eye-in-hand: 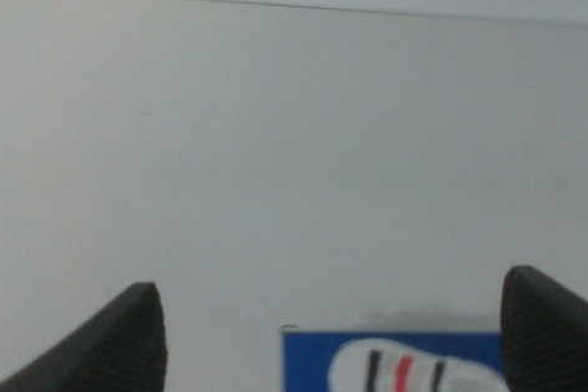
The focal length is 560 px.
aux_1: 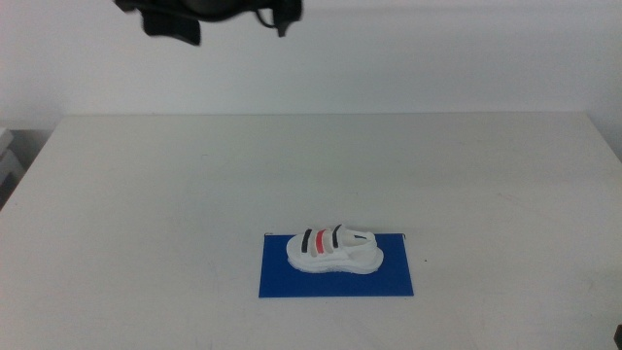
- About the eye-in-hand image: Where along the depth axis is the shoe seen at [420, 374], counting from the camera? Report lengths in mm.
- 403 millimetres
